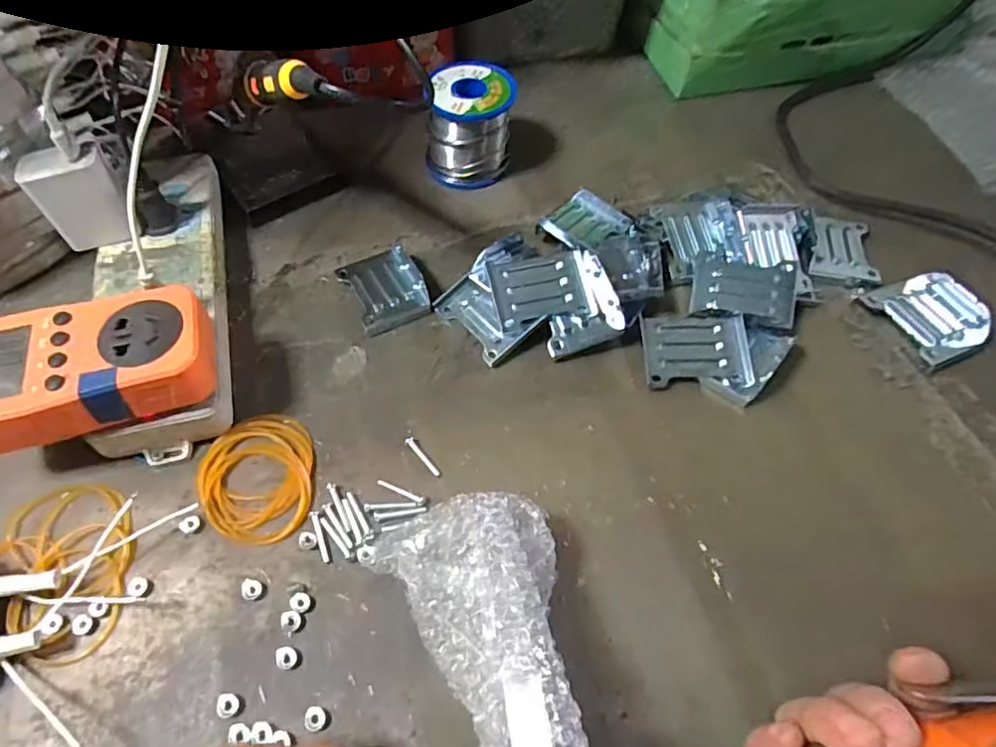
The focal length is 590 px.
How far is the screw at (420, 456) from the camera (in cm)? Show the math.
Opposite edges: (407, 437), (439, 477)
True span ≈ 2.9 cm
Span in pixels = √((439 - 407)² + (477 - 437)²) = 51 px
Distance from the camera = focal length · true span / span in pixels = 590 · 2.9 / 51 = 33.5 cm
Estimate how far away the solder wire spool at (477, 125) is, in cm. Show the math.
Opposite edges: (472, 61), (472, 189)
True span ≈ 9.8 cm
Span in pixels = 189 - 61 = 128 px
Distance from the camera = focal length · true span / span in pixels = 590 · 9.8 / 128 = 45.2 cm
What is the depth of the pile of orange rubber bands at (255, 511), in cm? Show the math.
Opposite edges: (256, 417), (255, 545)
True span ≈ 7.0 cm
Span in pixels = √((256 - 255)² + (545 - 417)²) = 128 px
Distance from the camera = focal length · true span / span in pixels = 590 · 7.0 / 128 = 32.3 cm
